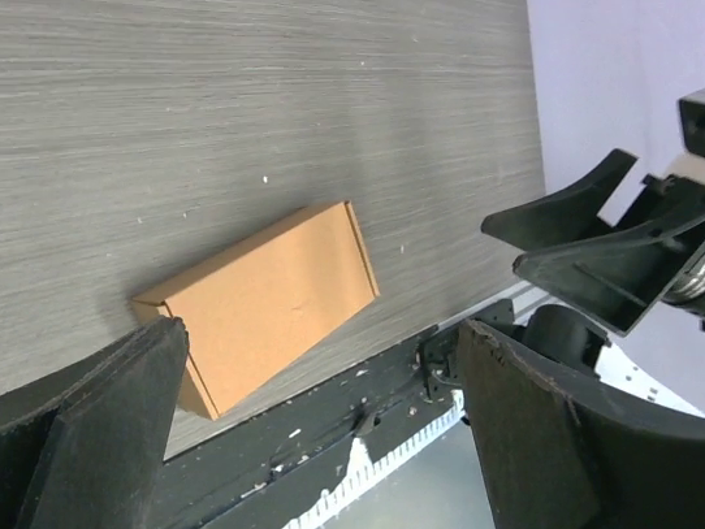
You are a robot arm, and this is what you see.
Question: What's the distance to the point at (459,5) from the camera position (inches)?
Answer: 24.4

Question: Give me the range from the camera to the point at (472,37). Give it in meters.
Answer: 0.641

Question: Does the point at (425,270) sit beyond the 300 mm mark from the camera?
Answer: yes

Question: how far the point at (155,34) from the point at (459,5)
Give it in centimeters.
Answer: 40.5

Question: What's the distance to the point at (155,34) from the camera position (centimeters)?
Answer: 35.7

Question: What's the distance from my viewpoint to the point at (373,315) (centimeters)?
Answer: 52.1

